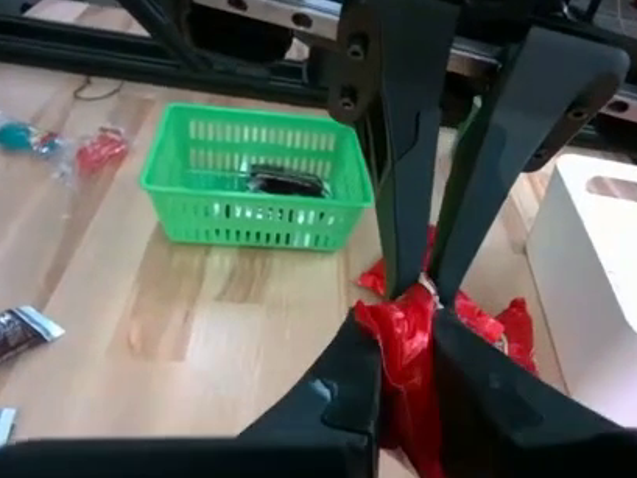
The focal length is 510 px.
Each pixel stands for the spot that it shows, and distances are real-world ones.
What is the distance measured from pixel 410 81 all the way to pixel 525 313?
0.25 metres

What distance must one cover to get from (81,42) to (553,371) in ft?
1.78

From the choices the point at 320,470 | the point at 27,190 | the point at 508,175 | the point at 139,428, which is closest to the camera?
the point at 320,470

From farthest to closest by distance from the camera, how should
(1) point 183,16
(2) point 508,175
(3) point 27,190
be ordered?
(3) point 27,190 > (1) point 183,16 > (2) point 508,175

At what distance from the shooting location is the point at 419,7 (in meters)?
0.12

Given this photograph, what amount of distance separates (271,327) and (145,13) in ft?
1.13

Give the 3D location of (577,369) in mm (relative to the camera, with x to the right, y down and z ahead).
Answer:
(162, 82, 303)

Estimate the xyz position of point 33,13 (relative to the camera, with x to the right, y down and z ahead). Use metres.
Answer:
(-0.322, -0.256, 0.604)

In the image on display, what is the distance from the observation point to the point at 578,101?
0.432 ft

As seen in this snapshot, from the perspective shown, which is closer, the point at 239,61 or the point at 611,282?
the point at 239,61

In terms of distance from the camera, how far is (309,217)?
350 millimetres

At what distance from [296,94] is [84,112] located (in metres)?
0.20

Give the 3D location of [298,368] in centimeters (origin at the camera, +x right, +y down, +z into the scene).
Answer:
(-1.1, 7.7, 30.4)

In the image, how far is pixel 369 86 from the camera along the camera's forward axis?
0.15 m

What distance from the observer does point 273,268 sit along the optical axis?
0.36 m

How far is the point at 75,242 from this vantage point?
0.36 m

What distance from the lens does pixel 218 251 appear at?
36.9 centimetres

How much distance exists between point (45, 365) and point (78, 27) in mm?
418

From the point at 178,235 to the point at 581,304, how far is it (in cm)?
27.1

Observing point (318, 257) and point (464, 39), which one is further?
point (318, 257)

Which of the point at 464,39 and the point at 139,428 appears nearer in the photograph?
the point at 464,39

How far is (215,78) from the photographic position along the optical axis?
528mm

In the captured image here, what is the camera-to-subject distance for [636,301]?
14.95 inches
